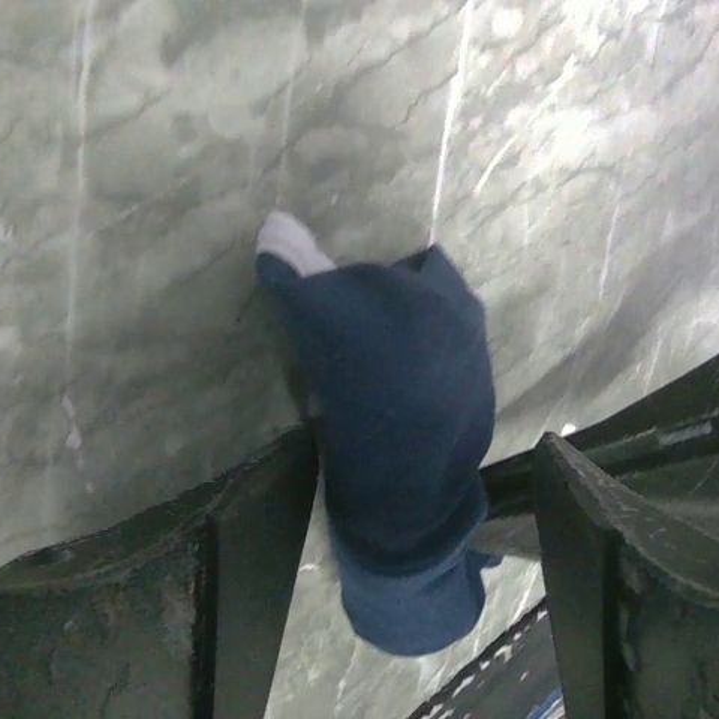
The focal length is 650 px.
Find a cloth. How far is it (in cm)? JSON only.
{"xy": [384, 322], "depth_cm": 12.2}
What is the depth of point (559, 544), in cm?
11.5
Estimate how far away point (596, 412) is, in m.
0.237
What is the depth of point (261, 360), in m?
0.137
